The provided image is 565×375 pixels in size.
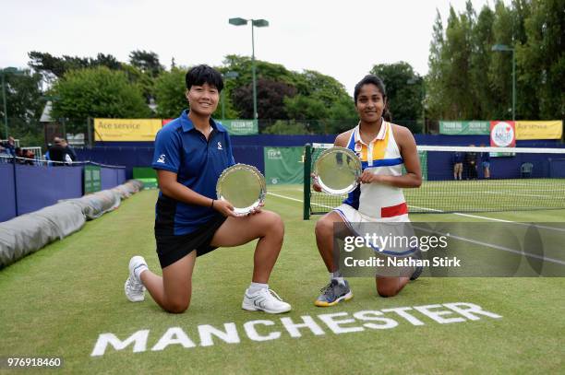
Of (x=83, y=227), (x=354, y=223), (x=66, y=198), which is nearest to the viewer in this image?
(x=354, y=223)

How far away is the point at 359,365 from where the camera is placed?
2697mm

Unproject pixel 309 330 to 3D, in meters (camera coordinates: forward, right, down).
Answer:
(3.31, 0.20, 1.02)

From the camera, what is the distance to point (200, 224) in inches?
145

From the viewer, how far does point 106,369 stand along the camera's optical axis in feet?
8.94

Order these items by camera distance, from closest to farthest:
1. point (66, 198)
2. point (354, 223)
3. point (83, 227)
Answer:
point (354, 223), point (83, 227), point (66, 198)

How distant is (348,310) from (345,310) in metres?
0.04

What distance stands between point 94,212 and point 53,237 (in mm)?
3661

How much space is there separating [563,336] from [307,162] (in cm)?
631

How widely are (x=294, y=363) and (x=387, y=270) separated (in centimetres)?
165

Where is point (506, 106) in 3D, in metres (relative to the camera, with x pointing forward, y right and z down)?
(42.19, 20.46, -7.42)

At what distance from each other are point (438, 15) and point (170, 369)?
169ft

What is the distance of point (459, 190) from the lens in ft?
62.4

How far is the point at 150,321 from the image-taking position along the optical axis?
3.57 meters

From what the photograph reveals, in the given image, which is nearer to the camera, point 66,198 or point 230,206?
point 230,206

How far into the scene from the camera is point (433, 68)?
4672cm

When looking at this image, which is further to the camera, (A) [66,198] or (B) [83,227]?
(A) [66,198]

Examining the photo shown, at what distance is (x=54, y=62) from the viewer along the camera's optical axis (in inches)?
3054

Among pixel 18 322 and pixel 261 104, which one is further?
pixel 261 104

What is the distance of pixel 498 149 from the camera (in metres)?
9.55

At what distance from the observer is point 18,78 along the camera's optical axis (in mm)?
71188

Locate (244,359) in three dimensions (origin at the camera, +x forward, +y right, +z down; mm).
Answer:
(2805, -233, 1049)

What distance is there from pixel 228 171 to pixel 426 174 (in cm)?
2300
